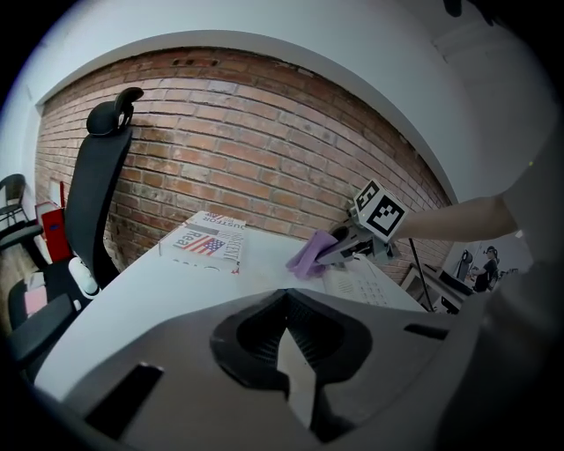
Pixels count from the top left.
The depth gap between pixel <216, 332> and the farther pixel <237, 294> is 7.0 in.
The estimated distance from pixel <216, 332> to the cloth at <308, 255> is 9.5 in.
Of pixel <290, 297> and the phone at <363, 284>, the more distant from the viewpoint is the phone at <363, 284>.
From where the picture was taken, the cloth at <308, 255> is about 10.4 in away.
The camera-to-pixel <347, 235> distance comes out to 9.8 in.
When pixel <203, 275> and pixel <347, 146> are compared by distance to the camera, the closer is pixel <203, 275>.
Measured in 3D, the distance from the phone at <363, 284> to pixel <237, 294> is 11.0 in.
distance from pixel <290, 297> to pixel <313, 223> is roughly 20.2 in
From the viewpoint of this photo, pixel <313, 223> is 22.6 in away.
